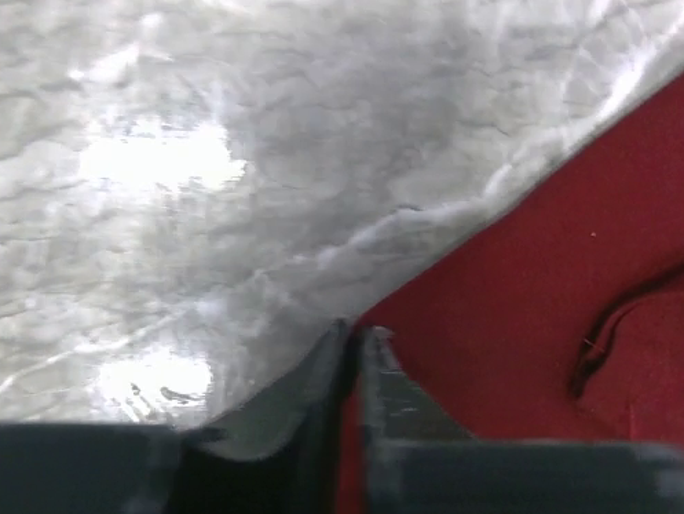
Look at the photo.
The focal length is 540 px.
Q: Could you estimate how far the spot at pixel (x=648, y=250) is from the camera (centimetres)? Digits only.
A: 15.0
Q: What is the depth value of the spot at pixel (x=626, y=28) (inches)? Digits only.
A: 5.9
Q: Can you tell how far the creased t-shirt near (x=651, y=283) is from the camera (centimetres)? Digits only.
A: 15.2
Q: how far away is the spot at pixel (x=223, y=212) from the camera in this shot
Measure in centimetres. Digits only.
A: 14.9
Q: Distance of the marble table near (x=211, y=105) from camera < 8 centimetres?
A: No
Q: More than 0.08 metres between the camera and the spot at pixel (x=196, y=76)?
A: Yes
